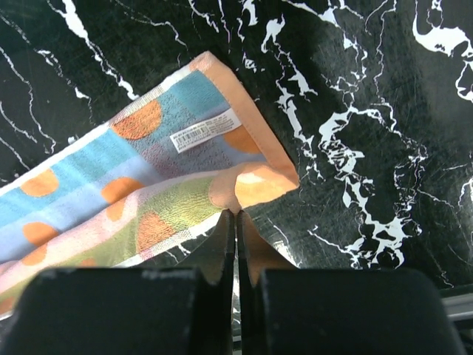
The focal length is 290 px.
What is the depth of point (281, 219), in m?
0.264
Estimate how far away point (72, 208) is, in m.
0.287
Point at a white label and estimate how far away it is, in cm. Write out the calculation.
Location: (205, 131)
Endpoints: (201, 121), (209, 139)
Size in pixels = √((209 − 201)² + (139 − 121)²) = 20 px
Real size ≈ 1.5 cm
Distance from the camera = focal length × real size / size in pixels = 290 × 1.5 / 20 = 21.8 cm
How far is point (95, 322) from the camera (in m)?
0.030
